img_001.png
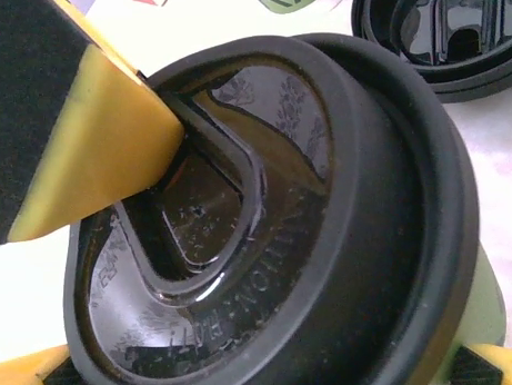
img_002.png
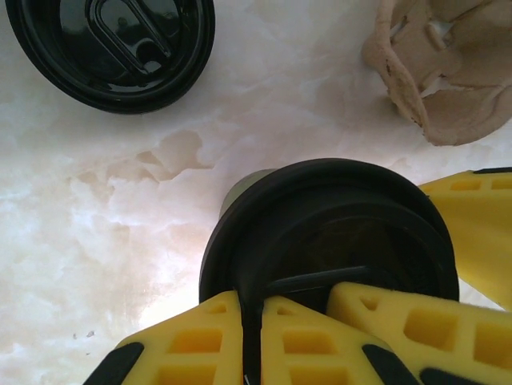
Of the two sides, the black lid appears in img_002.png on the left.
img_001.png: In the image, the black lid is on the right.
